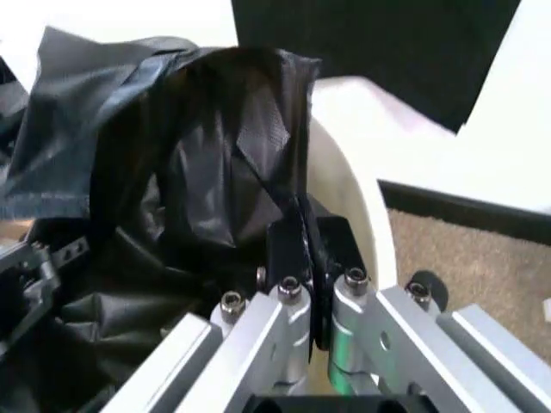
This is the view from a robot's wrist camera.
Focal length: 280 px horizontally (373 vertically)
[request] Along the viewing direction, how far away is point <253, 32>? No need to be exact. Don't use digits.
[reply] Thirty-five centimetres.
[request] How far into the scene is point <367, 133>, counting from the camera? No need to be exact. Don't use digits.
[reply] Forty-five centimetres.
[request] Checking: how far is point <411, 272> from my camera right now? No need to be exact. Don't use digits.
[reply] Forty-seven centimetres.
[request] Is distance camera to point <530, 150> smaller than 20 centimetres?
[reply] Nope.
